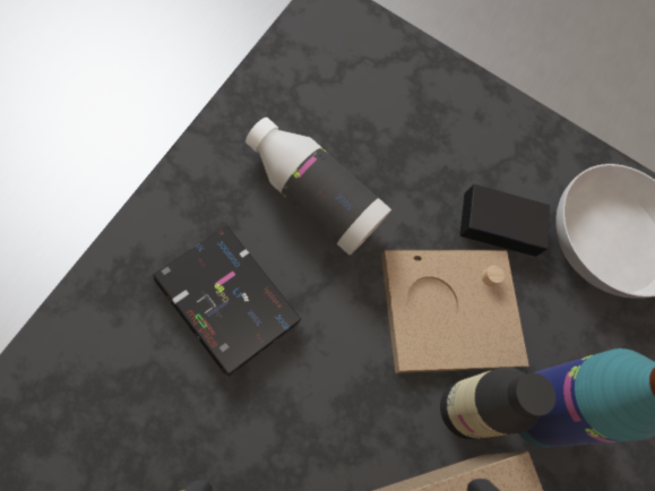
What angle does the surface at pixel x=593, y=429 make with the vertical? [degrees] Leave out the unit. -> 0
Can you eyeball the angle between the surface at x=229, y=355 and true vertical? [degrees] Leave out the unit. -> 90
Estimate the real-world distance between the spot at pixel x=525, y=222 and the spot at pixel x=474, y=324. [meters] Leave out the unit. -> 0.12
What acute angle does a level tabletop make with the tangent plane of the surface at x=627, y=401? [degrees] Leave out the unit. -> 59
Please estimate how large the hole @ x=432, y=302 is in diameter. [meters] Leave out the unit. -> 0.05
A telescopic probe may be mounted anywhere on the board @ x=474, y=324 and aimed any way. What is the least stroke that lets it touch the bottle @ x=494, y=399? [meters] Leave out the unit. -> 0.01
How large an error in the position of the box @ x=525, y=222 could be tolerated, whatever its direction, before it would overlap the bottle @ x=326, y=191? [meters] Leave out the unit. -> 0.08
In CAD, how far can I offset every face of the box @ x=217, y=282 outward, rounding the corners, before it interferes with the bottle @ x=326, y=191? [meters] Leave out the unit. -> 0.06
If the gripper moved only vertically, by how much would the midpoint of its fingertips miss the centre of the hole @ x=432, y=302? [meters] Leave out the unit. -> 0.23
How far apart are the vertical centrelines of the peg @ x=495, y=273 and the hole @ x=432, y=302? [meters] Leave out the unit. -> 0.06
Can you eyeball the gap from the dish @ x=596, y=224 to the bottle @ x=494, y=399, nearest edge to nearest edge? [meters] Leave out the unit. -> 0.15
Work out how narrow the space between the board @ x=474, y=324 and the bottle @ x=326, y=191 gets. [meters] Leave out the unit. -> 0.02
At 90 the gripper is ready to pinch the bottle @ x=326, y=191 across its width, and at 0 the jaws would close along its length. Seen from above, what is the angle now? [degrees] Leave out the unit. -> 42
